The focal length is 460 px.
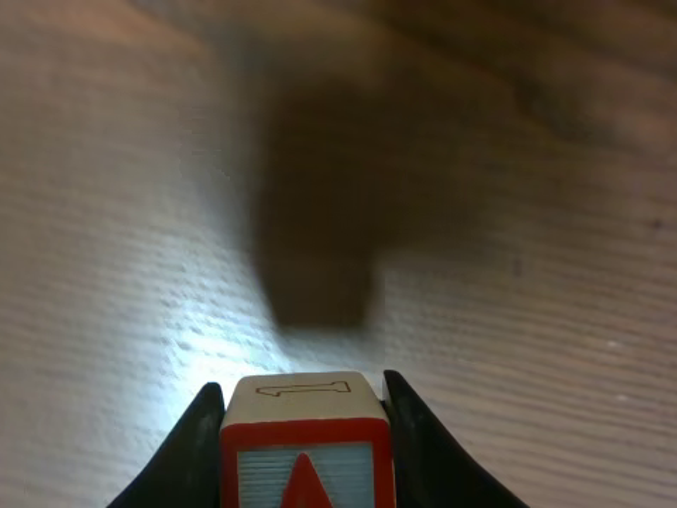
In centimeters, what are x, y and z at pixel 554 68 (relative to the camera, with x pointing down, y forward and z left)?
(-4.8, 12.3, -5.5)

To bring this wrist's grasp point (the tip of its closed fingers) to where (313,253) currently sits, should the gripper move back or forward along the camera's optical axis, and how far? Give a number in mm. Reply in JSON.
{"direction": "forward", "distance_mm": 34}

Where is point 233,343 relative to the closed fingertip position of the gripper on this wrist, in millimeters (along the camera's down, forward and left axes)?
(-8, 38, 21)

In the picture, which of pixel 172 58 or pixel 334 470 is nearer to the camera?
pixel 334 470

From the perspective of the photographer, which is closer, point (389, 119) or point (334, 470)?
point (334, 470)

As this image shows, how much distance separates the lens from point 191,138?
0.119 meters

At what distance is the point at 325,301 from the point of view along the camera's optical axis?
13.2 cm

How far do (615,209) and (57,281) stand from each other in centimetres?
15.8

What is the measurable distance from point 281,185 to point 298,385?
55 millimetres

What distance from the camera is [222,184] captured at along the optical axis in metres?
0.122

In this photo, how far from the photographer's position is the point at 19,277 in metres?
0.123

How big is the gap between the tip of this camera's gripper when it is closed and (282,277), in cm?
4.5

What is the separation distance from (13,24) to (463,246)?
0.133m

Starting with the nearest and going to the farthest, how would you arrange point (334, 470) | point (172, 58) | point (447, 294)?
point (334, 470) < point (172, 58) < point (447, 294)

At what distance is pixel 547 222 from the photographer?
0.132 metres

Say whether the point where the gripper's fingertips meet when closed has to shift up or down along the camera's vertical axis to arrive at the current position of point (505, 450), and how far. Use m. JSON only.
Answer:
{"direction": "down", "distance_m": 0.026}

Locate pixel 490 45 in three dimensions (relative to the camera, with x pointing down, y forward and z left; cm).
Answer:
(-5.3, 12.0, -3.8)

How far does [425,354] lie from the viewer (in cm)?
13.8

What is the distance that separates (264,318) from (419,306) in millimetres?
45

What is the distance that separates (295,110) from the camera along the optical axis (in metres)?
0.120

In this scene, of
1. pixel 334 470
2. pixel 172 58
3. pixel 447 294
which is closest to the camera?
pixel 334 470

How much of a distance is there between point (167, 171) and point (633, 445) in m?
0.162

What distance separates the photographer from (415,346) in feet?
0.449

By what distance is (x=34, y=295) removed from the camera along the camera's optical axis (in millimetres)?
124

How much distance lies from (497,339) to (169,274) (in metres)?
0.096

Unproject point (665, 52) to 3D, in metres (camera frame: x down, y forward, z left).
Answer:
(-0.051, 0.124, -0.082)
